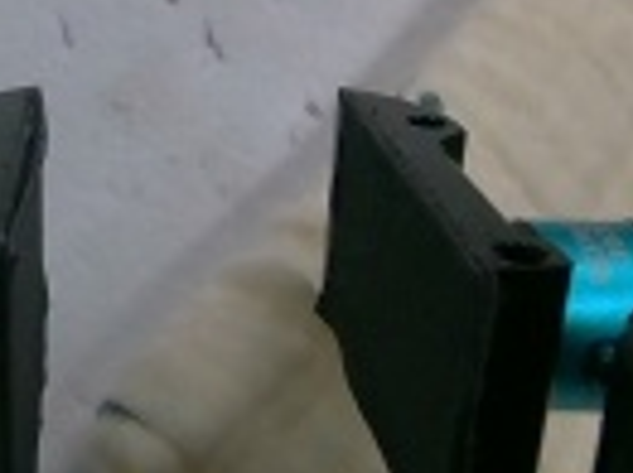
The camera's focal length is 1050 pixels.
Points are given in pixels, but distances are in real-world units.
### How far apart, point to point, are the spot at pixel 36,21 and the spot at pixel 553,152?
6.9 cm

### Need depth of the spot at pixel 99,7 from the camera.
14.4 cm

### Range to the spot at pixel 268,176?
14.4 cm

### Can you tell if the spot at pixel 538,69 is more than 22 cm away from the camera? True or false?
False

